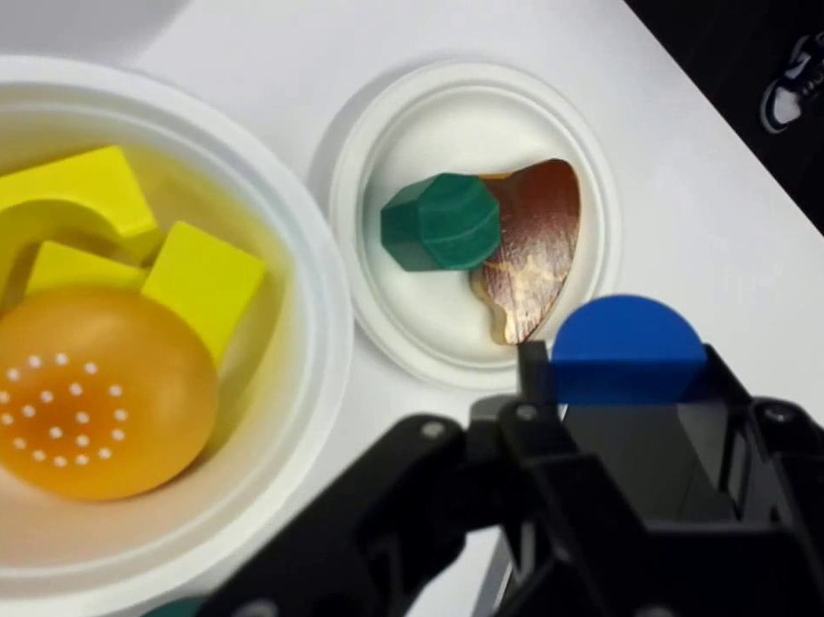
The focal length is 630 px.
Of the white bowl and the white plate, the more remote from the camera is the white plate.
From the camera's viewpoint, the farther of the blue half-round block at [629, 340] and the dark green block at [445, 224] is the dark green block.
